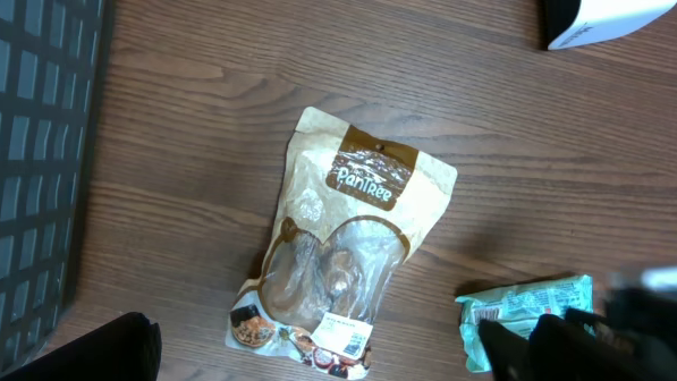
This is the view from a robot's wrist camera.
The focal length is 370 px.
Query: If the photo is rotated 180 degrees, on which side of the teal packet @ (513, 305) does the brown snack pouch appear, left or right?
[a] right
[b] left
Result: a
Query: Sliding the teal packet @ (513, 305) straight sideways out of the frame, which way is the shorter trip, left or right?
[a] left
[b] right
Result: b
